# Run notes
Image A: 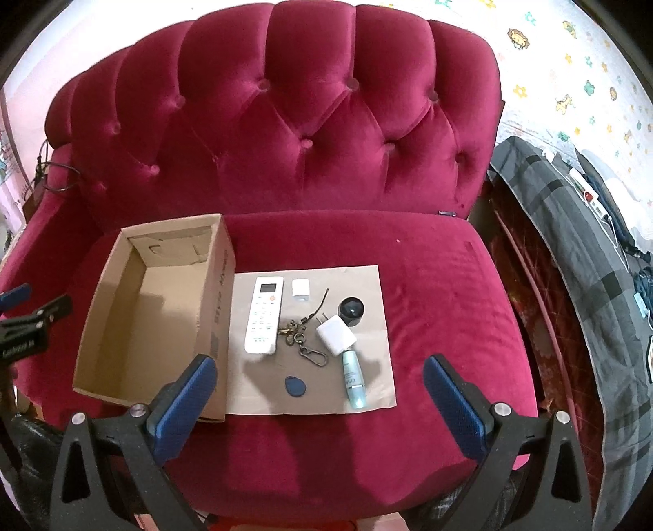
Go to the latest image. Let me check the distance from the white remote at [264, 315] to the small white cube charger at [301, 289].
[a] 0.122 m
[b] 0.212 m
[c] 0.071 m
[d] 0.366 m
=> [c] 0.071 m
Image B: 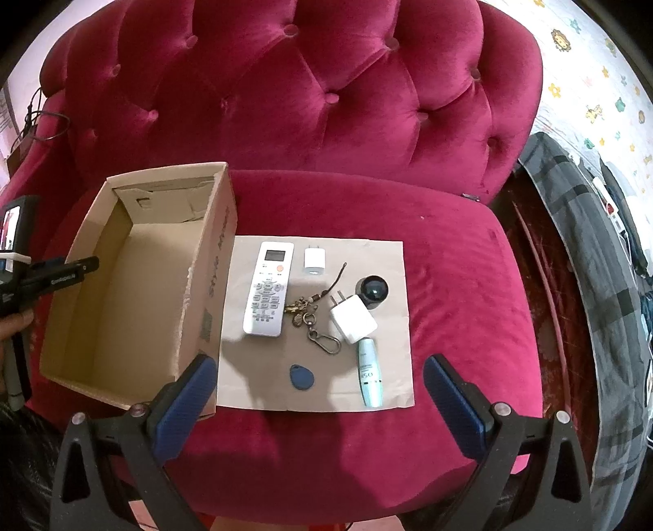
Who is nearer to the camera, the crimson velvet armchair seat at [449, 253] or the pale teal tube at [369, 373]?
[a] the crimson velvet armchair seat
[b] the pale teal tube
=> [b] the pale teal tube
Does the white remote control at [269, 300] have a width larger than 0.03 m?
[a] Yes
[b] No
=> [a] Yes
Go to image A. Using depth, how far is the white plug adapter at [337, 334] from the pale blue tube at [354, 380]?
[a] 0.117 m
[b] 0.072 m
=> [b] 0.072 m
